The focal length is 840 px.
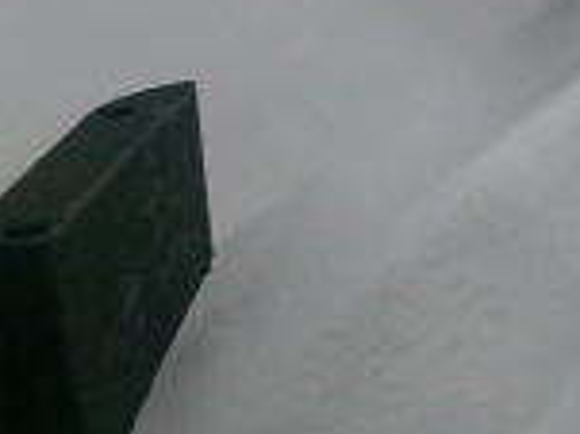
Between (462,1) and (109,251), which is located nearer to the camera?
(109,251)

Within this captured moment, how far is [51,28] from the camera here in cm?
13.8

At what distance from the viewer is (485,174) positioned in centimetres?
12.5

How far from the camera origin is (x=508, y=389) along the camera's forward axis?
0.373ft

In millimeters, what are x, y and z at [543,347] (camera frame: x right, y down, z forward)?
(36, 19, 115)

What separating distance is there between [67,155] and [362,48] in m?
0.062

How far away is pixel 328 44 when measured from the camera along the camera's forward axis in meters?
0.135

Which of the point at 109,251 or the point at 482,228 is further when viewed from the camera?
the point at 482,228

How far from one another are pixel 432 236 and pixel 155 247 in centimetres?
4.6

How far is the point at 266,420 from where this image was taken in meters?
0.115

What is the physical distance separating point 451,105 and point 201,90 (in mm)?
39

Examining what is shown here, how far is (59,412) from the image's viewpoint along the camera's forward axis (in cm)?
7.9

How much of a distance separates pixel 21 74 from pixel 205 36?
0.092ft

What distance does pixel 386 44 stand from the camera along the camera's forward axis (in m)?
0.134

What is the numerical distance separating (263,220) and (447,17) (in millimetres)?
46

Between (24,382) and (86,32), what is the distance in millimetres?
75

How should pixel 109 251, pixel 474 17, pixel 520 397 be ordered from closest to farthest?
pixel 109 251
pixel 520 397
pixel 474 17

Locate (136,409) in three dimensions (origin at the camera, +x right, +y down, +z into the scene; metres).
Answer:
(-0.015, 0.019, 0.090)

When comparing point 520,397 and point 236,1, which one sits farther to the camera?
point 236,1

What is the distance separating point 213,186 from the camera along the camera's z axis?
0.127 metres

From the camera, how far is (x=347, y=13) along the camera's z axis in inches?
5.39

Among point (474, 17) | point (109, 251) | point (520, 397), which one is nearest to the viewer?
point (109, 251)

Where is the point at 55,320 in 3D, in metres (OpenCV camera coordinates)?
(-0.019, 0.009, 0.075)
